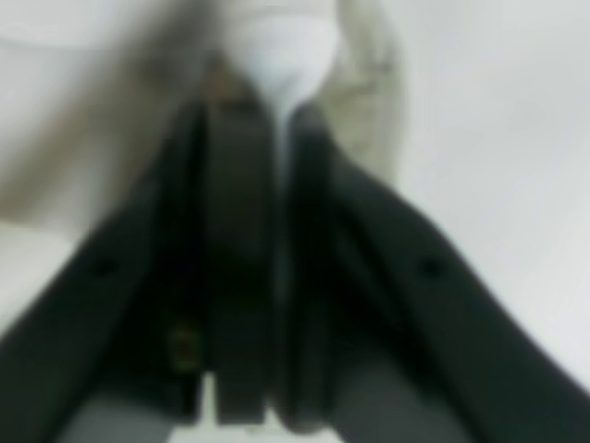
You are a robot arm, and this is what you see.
[request] Give the depth of the point at <558, 75> relative to the camera. Use meters.
[reply] Along the camera's viewing axis, the point at <558, 75> is 0.267 meters out.
[request] Please tell me the depth of the point at <493, 170> as seen from the camera. Use meters.
[reply] Looking through the camera, the point at <493, 170> is about 0.258 meters away.
[request] What depth would a depth sensor at the camera report for the point at <589, 235>? Use meters.
[reply] Measured from the camera, the point at <589, 235> is 0.266 meters away.
